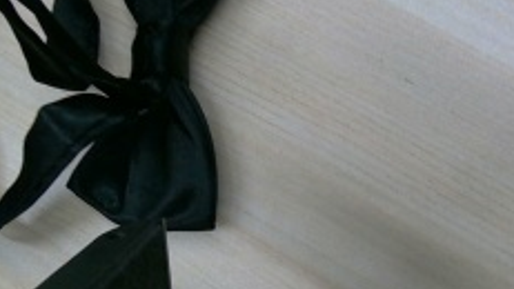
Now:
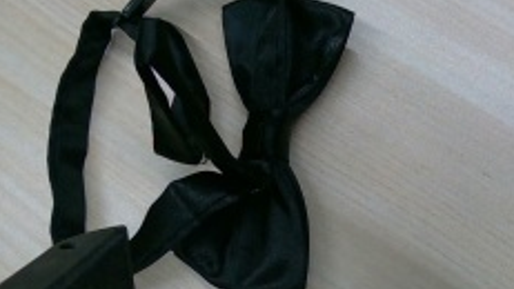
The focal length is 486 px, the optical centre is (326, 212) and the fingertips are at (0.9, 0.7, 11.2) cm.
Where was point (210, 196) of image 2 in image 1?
[88, 118]
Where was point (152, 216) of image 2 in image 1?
[29, 147]
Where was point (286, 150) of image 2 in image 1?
[185, 69]
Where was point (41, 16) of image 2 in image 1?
out of view
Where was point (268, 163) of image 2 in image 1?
[158, 81]
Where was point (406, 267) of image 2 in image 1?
[328, 191]
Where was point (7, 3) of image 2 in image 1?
out of view
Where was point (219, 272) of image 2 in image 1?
[120, 208]
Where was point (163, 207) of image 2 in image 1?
[38, 135]
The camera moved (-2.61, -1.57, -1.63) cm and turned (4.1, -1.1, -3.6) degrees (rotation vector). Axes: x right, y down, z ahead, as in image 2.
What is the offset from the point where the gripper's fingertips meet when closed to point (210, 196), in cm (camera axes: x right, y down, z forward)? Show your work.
In image 1: (88, 118)
Lens distortion: small
With the camera's turn undone = (88, 118) rotated by (-4.1, 1.1, 3.6) degrees = (107, 140)
Disparity in x = 107 − 210 = -103 px
Pixels from centre = 107 − 326 = -219 px
Depth = (focal length × move right − pixels from centre × move ahead) / disparity = (486 × (-2.61) − (-219) × (-1.63)) / (-103) = (-1268.46 − 356.97) / (-103) = -1625.43 / (-103) = 15.8 cm
Right of the camera = (x − centre x) × depth / focal length = (210 − 326) × 15.8 / 486 = -3.8 cm
Down from the camera = (y − centre y) × depth / focal length = (196 − 212) × 15.8 / 486 = -0.5 cm
From the fingertips = (right, down, depth) − fingertips = (-3.8, -0.5, 15.8) − (0.9, 0.7, 11.2) = (-4.7, -1.2, 4.6) cm
Between the fingers? no
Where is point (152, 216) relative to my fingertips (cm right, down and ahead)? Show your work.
In image 1: (29, 147)
Lens distortion: small
With the camera's turn undone = (29, 147) rotated by (-4.1, 1.1, 3.6) degrees = (48, 165)
Disparity in x = 48 − 152 = -104 px
Pixels from centre = 48 − 326 = -278 px
Depth = (focal length × move right − pixels from centre × move ahead) / disparity = (486 × (-2.61) − (-278) × (-1.63)) / (-104) = (-1268.46 − 453.14) / (-104) = -1721.6 / (-104) = 16.6 cm
Right of the camera = (x − centre x) × depth / focal length = (152 − 326) × 16.6 / 486 = -5.9 cm
Down from the camera = (y − centre y) × depth / focal length = (216 − 212) × 16.6 / 486 = 0.1 cm
From the fingertips = (right, down, depth) − fingertips = (-5.9, 0.1, 16.6) − (0.9, 0.7, 11.2) = (-6.8, -0.6, 5.4) cm
Between the fingers? no
